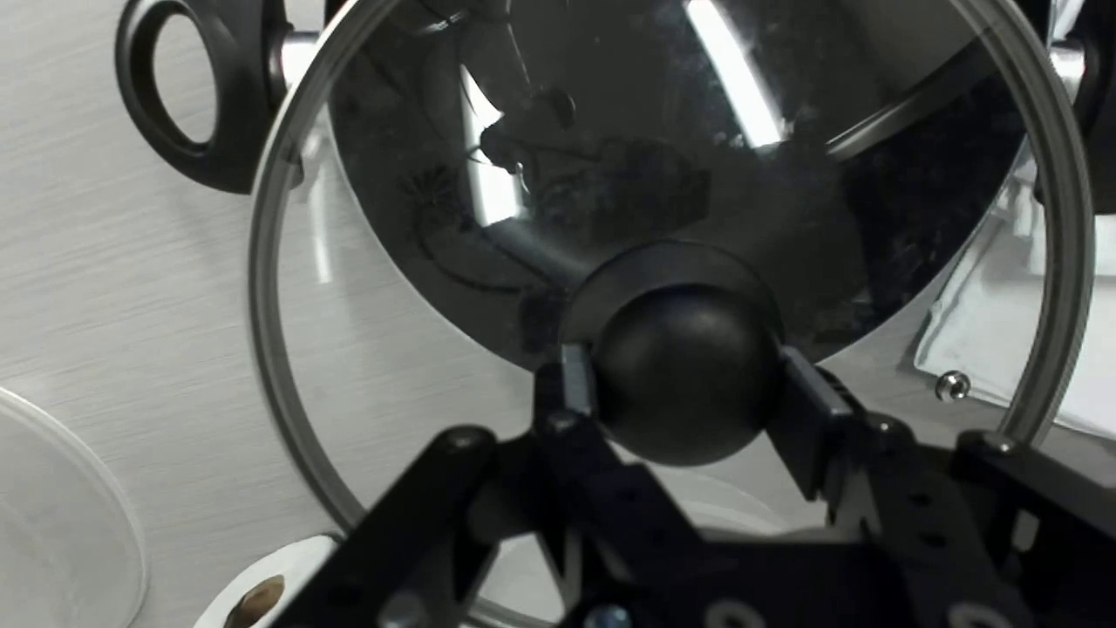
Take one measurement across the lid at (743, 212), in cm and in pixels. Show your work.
Actual size: about 24.9 cm
Opposite edges: (250, 277), (1083, 168)
Size in pixels = sqrt((1083 - 250)^2 + (277 - 168)^2) = 840 px
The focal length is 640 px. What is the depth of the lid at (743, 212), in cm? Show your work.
Depth = focal length * actual size / size in pixels = 640 * 24.9 / 840 = 19.0 cm
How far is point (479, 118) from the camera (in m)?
0.18
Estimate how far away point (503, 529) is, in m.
0.12
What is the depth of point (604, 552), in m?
0.09
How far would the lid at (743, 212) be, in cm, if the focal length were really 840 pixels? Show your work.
Depth = focal length * actual size / size in pixels = 840 * 24.9 / 840 = 24.9 cm
